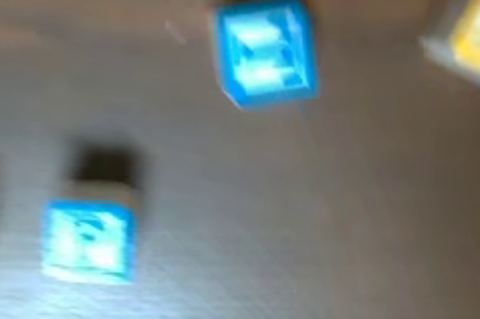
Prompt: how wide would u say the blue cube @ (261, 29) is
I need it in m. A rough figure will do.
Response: 0.03

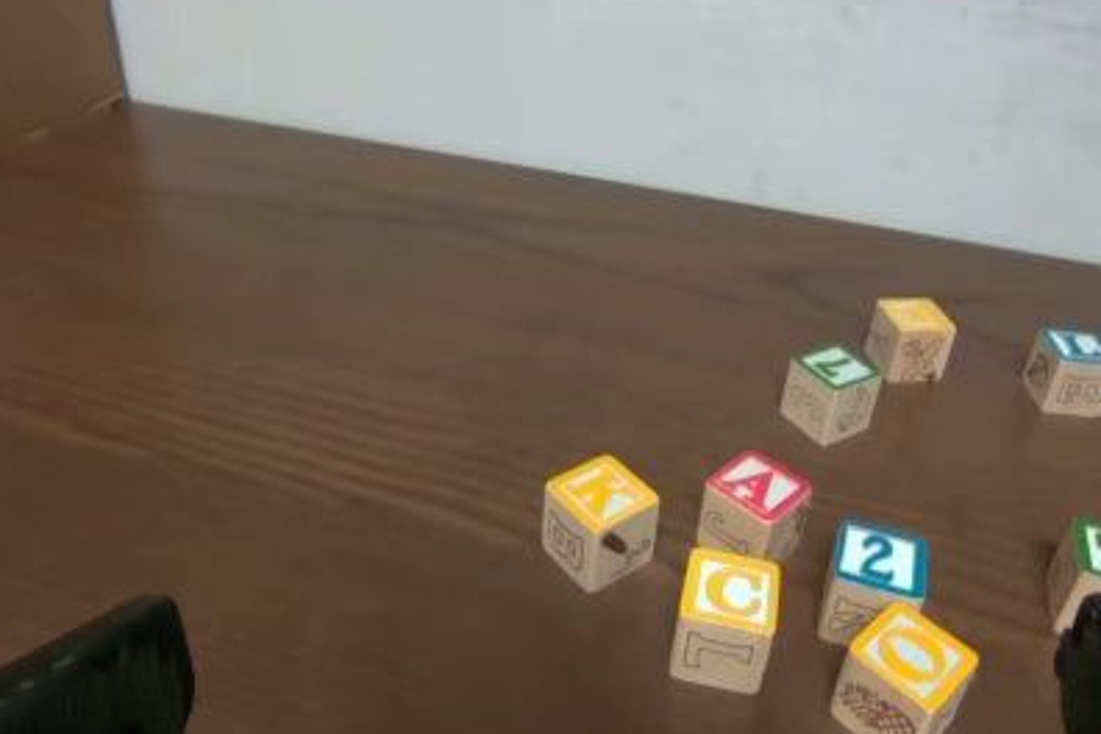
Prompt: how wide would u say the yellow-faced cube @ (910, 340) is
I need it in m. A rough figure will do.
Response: 0.04

